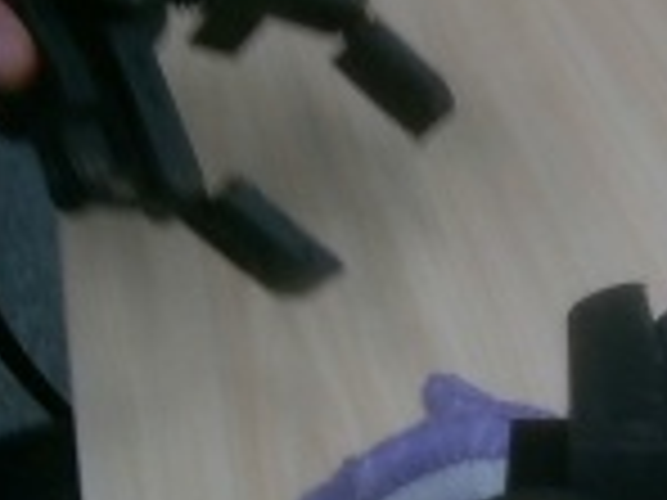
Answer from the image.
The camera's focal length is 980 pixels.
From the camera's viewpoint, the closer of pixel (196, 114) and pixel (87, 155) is pixel (87, 155).
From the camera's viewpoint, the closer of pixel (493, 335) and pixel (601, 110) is pixel (493, 335).
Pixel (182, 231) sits 354 mm from the camera.
